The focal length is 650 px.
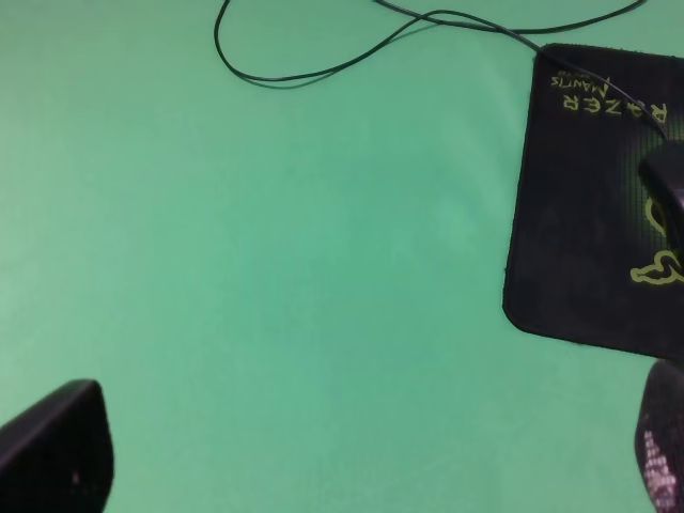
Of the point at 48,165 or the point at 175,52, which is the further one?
the point at 175,52

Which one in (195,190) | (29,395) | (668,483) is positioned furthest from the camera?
(195,190)

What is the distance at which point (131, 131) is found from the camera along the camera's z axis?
1.513ft

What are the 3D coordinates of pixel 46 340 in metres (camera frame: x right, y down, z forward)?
(-0.175, 0.047, 0.380)

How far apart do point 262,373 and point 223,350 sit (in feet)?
0.09

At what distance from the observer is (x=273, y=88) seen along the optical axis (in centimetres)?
48.0

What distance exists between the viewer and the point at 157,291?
1.296 feet

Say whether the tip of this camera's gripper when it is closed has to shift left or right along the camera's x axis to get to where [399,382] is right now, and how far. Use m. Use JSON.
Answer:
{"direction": "right", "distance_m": 0.025}

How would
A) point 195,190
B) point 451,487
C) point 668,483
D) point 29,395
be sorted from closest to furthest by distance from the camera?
1. point 668,483
2. point 451,487
3. point 29,395
4. point 195,190

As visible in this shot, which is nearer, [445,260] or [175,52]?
[445,260]

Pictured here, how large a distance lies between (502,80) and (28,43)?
0.37 metres

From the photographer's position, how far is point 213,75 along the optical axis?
0.49 m

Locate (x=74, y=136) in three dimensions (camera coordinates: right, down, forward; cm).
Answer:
(-19.2, -8.7, 46.0)

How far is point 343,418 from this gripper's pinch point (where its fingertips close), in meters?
0.23

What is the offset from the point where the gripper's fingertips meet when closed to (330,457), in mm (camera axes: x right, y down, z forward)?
(-12, 74, 218)

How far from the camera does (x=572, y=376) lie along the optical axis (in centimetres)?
36.1

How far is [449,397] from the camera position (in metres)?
0.36

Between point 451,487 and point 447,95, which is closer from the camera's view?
point 451,487

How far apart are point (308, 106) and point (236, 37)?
9.3 cm

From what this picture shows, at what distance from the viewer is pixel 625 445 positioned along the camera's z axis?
342 millimetres

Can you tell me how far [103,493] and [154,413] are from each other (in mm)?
246

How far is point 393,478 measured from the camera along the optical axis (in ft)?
1.10

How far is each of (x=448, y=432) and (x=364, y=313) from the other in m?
0.08

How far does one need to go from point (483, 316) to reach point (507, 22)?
257 millimetres

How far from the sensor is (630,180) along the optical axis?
1.401ft

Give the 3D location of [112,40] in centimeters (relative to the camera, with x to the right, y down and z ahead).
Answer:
(-18.3, -17.2, 51.0)

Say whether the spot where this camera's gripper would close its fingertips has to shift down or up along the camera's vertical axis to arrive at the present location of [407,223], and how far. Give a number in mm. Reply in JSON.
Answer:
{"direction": "up", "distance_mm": 53}
